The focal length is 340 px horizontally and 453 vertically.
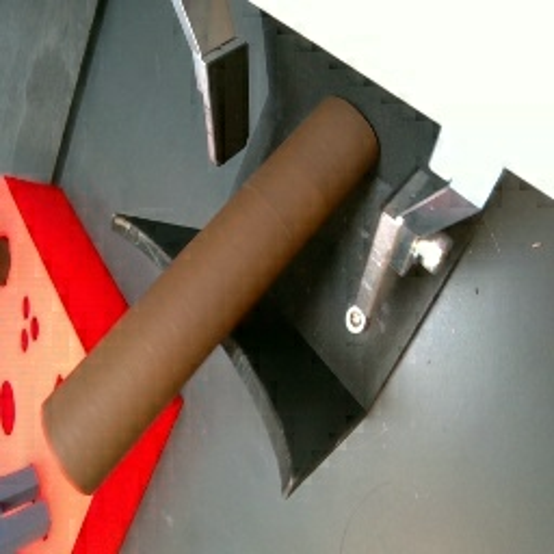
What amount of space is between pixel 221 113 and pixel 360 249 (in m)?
0.078

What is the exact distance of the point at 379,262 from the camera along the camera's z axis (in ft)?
0.373

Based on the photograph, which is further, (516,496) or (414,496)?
(414,496)

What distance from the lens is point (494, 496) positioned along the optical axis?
0.137 m

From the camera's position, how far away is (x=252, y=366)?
0.133 metres

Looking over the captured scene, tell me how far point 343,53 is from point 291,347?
0.105 metres

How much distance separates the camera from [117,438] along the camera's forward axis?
115mm

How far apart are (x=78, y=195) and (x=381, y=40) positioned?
322 millimetres

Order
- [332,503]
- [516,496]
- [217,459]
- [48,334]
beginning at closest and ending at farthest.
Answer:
[516,496] → [332,503] → [217,459] → [48,334]

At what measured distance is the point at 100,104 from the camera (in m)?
0.301

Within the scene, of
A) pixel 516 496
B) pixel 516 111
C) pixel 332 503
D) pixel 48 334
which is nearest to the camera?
pixel 516 111

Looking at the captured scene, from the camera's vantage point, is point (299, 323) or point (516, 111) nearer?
point (516, 111)

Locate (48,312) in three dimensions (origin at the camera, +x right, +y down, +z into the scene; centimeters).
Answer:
(-16.2, 1.8, 24.5)

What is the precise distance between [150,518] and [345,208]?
0.743ft

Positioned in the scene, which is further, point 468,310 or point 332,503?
point 332,503

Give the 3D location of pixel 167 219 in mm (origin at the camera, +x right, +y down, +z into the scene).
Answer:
(-76, -33, 249)

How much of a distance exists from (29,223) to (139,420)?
230 mm

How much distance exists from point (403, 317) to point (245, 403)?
0.104 m

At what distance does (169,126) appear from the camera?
9.81 inches

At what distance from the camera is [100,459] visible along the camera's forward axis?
0.373ft

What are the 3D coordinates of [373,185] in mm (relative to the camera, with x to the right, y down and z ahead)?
(48, -33, 158)

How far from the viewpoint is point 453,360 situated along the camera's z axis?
14.6 centimetres

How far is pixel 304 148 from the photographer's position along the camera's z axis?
0.140 meters
